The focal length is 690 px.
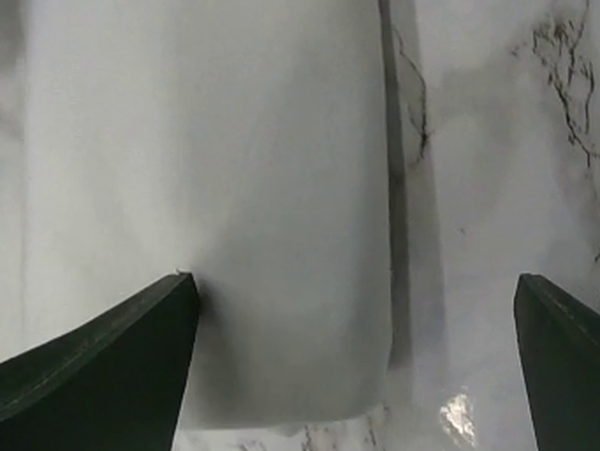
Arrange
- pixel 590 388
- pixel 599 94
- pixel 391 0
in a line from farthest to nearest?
pixel 391 0, pixel 599 94, pixel 590 388

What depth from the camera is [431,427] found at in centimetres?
17.7

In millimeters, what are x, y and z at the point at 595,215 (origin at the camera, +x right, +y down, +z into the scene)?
(64, -2, 143)

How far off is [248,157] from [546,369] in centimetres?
7.4

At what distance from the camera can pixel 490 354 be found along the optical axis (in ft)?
0.538

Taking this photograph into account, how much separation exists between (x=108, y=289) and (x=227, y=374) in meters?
0.034

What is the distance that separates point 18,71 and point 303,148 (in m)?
0.168

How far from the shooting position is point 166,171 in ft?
0.512

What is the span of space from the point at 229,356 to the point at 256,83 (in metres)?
0.060

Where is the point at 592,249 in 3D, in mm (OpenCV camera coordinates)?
(64, 5, 145)

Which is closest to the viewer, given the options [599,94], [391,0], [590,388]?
[590,388]

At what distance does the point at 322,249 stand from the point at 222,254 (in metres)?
0.022

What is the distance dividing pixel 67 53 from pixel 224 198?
53 millimetres

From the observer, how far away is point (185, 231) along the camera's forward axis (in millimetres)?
155

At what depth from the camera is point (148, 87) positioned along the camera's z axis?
15.7 centimetres

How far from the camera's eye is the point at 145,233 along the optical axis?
159 mm

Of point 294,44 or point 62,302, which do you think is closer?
point 294,44

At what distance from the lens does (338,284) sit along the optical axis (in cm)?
15.0

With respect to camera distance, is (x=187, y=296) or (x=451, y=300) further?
(x=451, y=300)

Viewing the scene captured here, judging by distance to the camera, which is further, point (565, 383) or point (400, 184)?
point (400, 184)

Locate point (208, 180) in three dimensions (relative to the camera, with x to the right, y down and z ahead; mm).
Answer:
(-19, -10, 153)

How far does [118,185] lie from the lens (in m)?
0.162

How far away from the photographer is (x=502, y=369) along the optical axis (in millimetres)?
162
